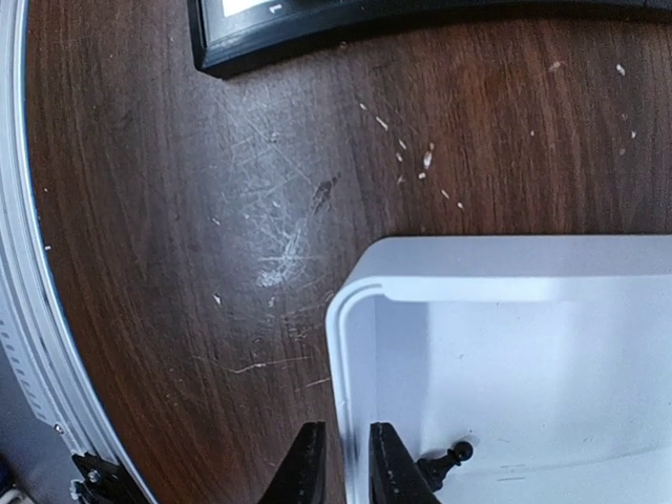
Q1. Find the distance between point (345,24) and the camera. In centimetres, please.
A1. 8.5

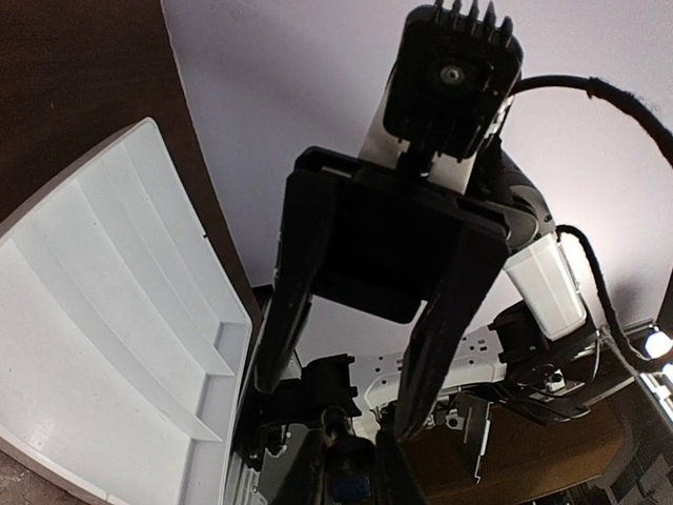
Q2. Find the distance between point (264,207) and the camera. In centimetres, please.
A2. 54.1

